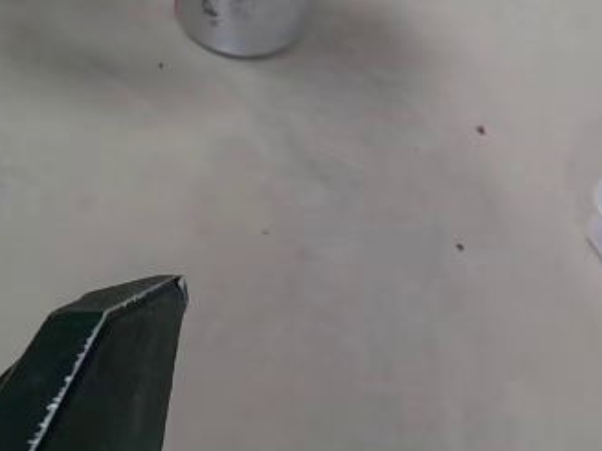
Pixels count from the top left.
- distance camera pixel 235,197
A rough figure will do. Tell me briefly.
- The distance from the camera to pixel 235,197 is 10 in.
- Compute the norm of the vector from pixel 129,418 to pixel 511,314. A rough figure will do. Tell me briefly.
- In the real scene, pixel 129,418 and pixel 511,314 are separated by 7 in, point to point.
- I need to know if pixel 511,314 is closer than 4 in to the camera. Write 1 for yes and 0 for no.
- 0
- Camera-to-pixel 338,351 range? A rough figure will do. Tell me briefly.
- Measured from the camera, pixel 338,351 is 9 in away.
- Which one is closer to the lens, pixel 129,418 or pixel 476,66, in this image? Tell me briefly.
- Comparing pixel 129,418 with pixel 476,66, the nearer to the camera is pixel 129,418.
